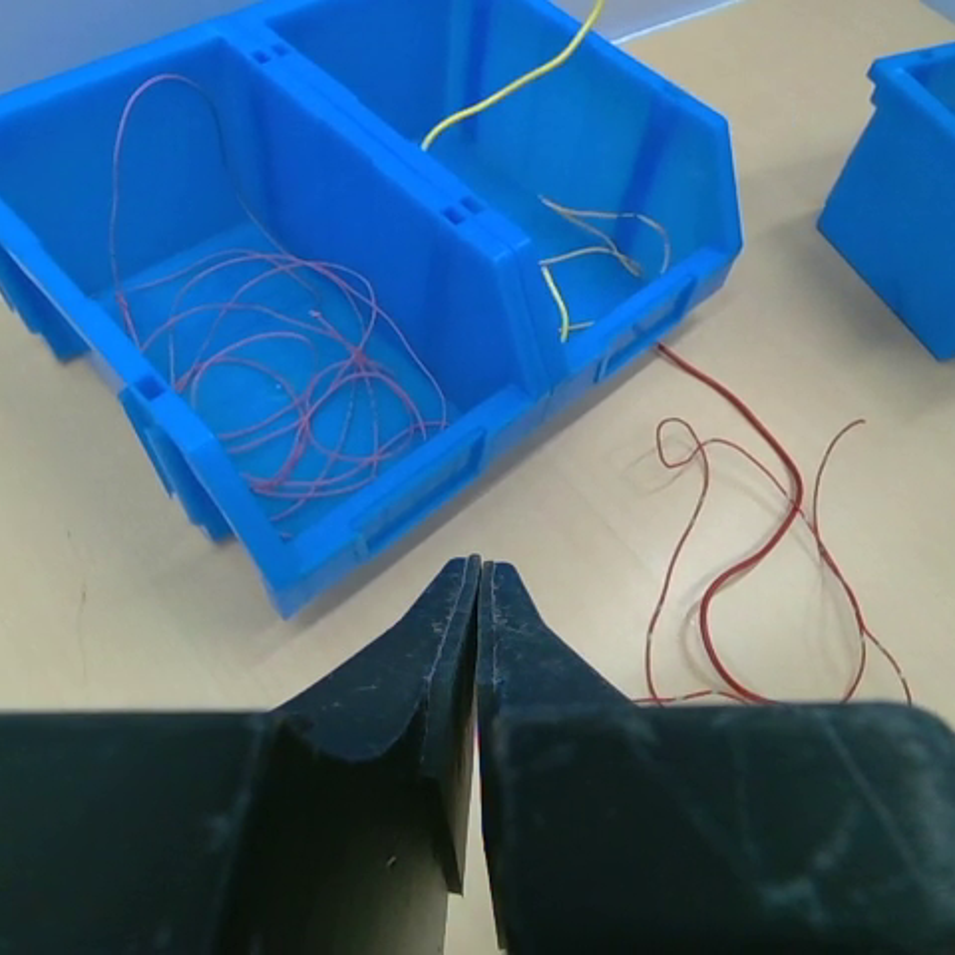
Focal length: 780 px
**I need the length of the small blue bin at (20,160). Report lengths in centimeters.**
approximately 24.8 cm

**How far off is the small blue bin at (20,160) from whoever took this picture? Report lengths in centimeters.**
approximately 33.7 cm

